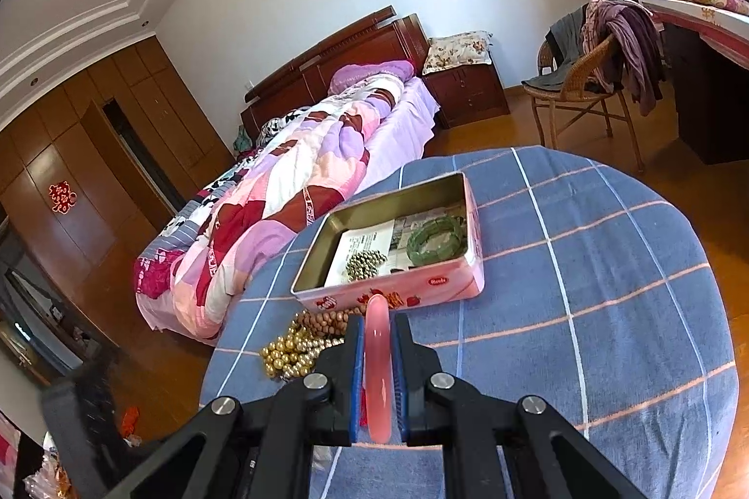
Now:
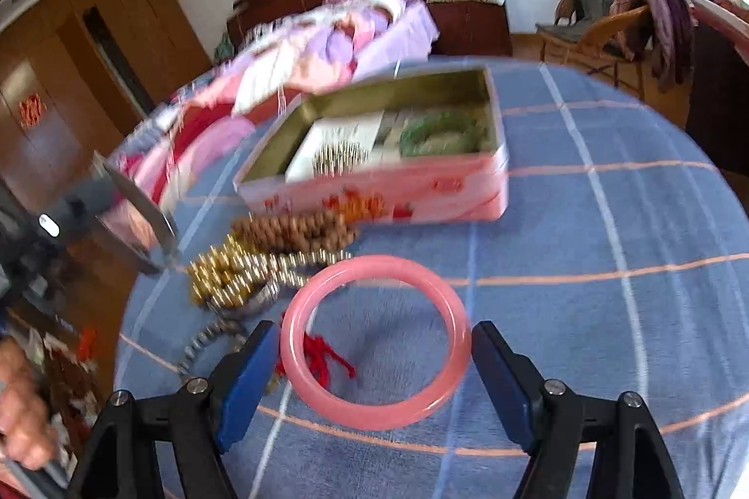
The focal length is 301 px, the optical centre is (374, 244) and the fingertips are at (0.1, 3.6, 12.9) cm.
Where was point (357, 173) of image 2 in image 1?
[379, 278]
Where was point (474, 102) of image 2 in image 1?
[460, 201]
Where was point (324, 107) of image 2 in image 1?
[348, 219]
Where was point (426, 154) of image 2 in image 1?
[426, 255]
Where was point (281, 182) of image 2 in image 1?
[326, 287]
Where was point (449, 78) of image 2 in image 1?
[440, 184]
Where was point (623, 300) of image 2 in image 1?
[569, 334]
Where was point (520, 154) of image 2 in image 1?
[494, 241]
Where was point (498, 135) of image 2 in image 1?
[470, 237]
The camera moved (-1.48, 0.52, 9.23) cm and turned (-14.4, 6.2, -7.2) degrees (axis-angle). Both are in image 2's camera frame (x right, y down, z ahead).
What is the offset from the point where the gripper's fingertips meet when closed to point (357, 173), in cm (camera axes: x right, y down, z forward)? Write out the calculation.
Same point in image 1: (379, 278)
Lens distortion: too large to triangulate
Depth by eye ≈ 18.1 cm
Right of the camera = (x - centre x) × depth / focal length = (357 - 374) × 18.1 / 301 = -1.0 cm
Down from the camera = (y - centre y) × depth / focal length = (173 - 244) × 18.1 / 301 = -4.3 cm
Offset = (right, down, depth) - fingertips = (-1.0, -4.3, 18.1) - (0.1, 3.6, 12.9) = (-1.1, -7.9, 5.2) cm
Between the fingers? no
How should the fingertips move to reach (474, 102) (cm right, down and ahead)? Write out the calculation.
Same point in image 1: (460, 201)
Lens distortion: too large to triangulate
Depth by eye ≈ 25.5 cm
Right of the camera ≈ 9.6 cm
Down from the camera ≈ -13.7 cm
Offset = (right, down, depth) - fingertips = (9.6, -13.7, 25.5) - (0.1, 3.6, 12.9) = (9.5, -17.3, 12.6) cm
Between the fingers? no
